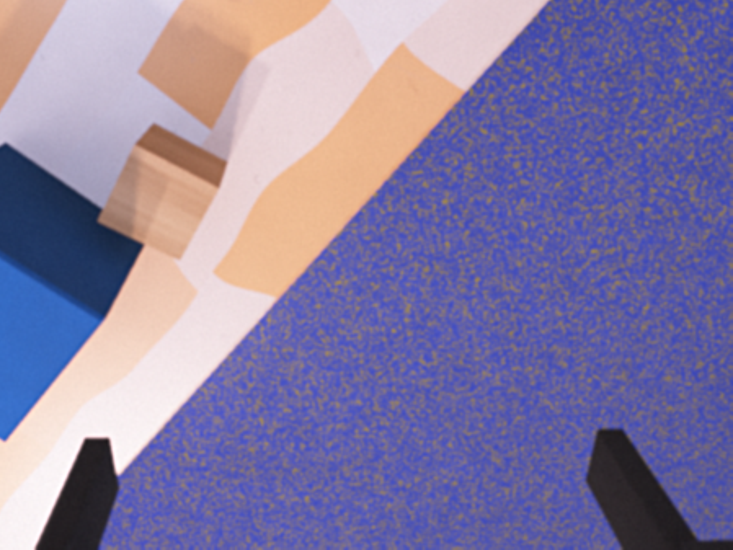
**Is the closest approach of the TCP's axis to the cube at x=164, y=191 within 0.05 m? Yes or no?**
No

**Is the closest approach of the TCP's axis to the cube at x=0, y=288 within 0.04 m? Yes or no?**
No

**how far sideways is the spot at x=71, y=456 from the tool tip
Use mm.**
Around 102 mm to the left.

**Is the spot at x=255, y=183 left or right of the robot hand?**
From what I can see, left.

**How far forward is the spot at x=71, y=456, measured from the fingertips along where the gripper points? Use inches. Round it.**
3 in or so.

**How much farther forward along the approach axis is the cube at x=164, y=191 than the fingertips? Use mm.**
It's 61 mm.

